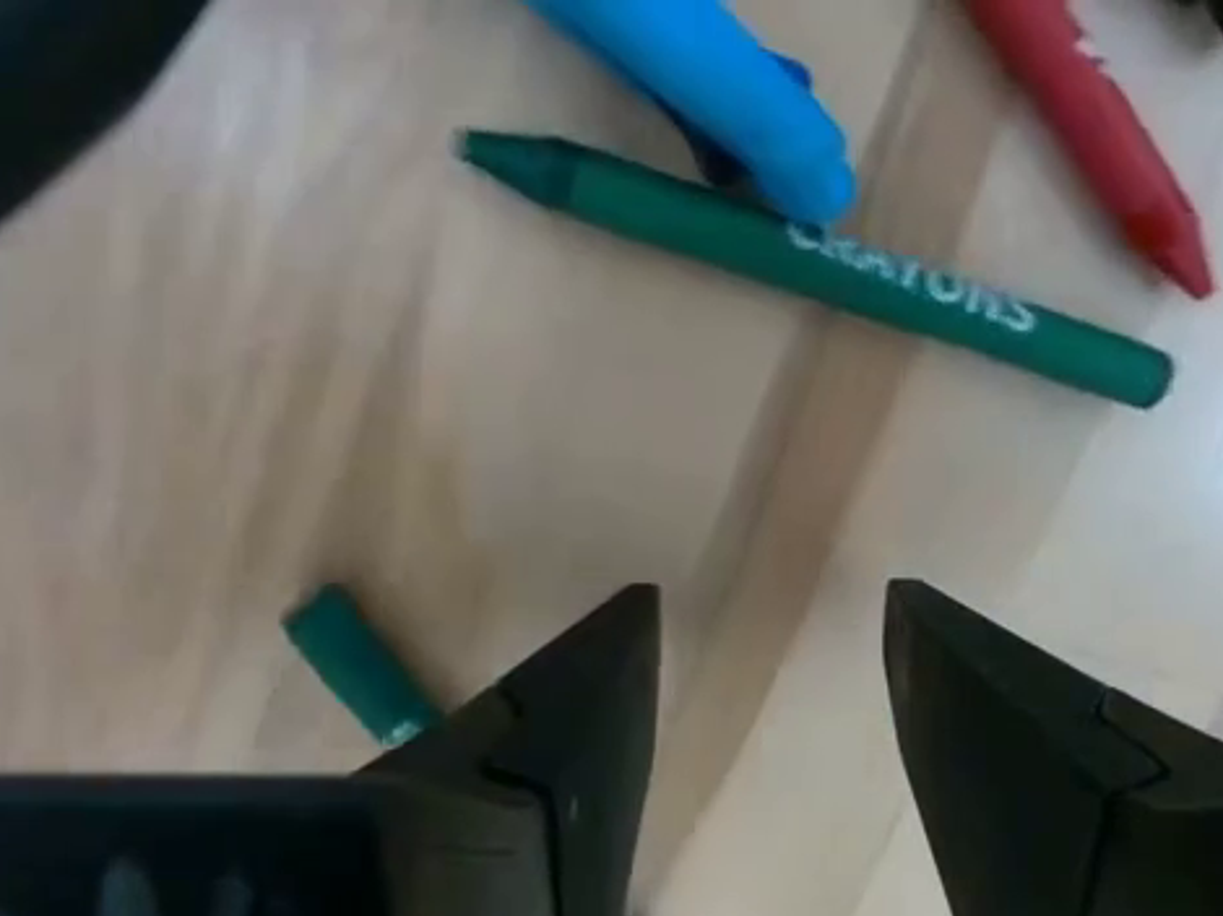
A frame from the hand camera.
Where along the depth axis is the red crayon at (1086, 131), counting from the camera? 9.6 cm, roughly.
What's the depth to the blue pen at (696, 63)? About 8.1 cm from the camera.
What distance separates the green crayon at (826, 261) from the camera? Estimated at 9.5 cm.
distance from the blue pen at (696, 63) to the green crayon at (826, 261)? Estimated: 2.5 cm.
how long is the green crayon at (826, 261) About 9.0 cm, I think.
